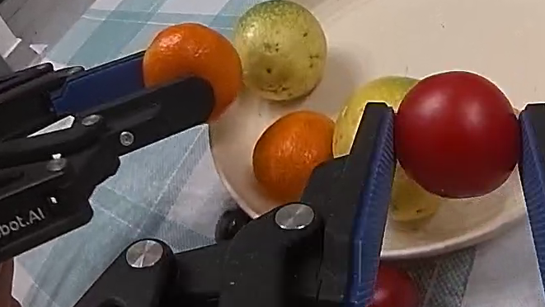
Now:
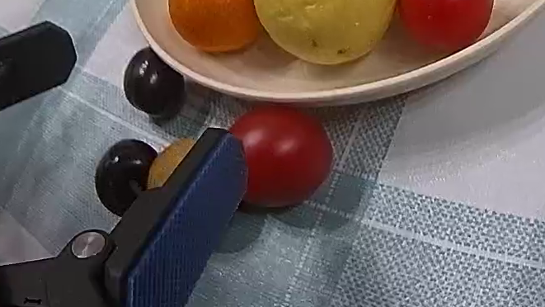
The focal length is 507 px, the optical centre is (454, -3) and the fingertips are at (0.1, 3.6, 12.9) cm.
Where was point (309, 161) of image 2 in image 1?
[397, 304]
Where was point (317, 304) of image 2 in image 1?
out of view
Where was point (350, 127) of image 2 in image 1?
[430, 274]
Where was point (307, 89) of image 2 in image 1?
[387, 241]
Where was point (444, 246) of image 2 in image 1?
out of view
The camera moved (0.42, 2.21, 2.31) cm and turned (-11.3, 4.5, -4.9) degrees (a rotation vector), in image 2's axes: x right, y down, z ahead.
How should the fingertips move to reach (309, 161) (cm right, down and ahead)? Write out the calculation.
Match in image 1: (397, 304)
Lens distortion: noticeable, but triangulation still works here
With the camera's turn undone = (397, 304) rotated by (11.3, -4.5, 4.9) degrees = (343, 177)
Parallax in x = 343 − 309 = 34 px
Pixels from centre = 343 − 454 = -111 px
Depth = (focal length × move right − pixels from centre × move ahead) ÷ parallax = (507 × 0.42 − (-111) × 2.31) ÷ 34 = (212.94 − (-256.41)) ÷ 34 = 469.35 ÷ 34 = 13.8 cm
Right of the camera ≈ -4.2 cm
Down from the camera ≈ 4.8 cm
From the fingertips = (right, down, depth) − fingertips = (-4.2, 4.8, 13.8) − (0.1, 3.6, 12.9) = (-4.3, 1.2, 0.9) cm
Between the fingers? maybe
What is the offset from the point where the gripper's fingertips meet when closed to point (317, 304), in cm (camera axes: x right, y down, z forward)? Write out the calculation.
Match in image 1: out of view, so can't triangulate
Estimated depth ≈ 12.3 cm
Right of the camera ≈ -4.0 cm
Down from the camera ≈ 8.9 cm
From the fingertips = (right, down, depth) − fingertips = (-4.0, 8.9, 12.3) − (0.1, 3.6, 12.9) = (-4.1, 5.3, -0.6) cm
Between the fingers? no
